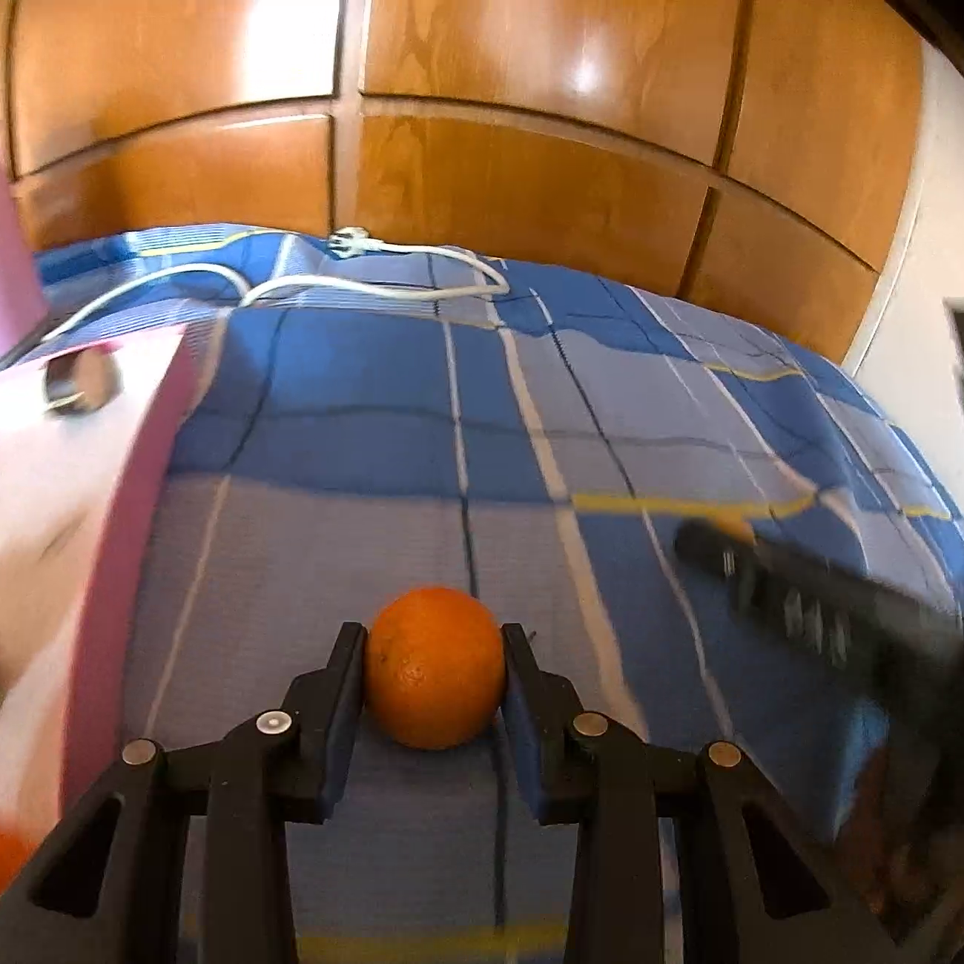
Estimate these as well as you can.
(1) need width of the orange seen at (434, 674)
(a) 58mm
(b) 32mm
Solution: (b) 32mm
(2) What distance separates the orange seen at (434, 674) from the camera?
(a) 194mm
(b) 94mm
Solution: (b) 94mm
